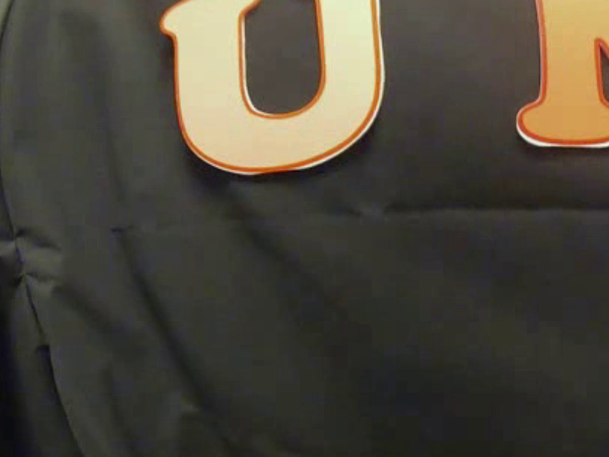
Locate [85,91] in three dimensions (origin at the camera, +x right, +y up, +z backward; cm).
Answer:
(-35.7, 26.2, -68.1)

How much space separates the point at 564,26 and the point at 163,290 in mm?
672

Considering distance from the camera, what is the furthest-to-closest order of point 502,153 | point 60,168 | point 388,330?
point 60,168
point 388,330
point 502,153

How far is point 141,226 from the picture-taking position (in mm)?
701

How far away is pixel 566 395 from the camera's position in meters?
0.501

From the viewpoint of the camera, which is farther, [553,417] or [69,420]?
[69,420]

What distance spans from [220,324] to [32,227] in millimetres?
345

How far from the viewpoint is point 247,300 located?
0.651 meters

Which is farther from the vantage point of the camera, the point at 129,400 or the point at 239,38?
the point at 129,400

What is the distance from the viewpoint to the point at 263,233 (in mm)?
626

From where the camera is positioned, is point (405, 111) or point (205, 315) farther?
point (205, 315)

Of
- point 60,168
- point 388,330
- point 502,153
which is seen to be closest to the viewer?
point 502,153

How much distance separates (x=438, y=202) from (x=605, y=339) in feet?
0.918

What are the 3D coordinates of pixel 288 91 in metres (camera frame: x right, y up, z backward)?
(-0.026, 0.196, -0.579)

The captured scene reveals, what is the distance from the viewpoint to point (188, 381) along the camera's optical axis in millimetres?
727

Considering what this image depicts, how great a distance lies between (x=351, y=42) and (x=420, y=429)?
22.78 inches

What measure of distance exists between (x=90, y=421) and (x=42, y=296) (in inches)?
9.43

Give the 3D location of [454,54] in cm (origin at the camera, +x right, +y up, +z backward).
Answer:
(15.7, 23.7, -50.3)

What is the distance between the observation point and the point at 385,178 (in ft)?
1.818

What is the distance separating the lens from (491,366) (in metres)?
0.534

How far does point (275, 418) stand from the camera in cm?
66.5

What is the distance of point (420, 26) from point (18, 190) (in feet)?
2.007

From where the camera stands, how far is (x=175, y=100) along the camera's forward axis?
645mm
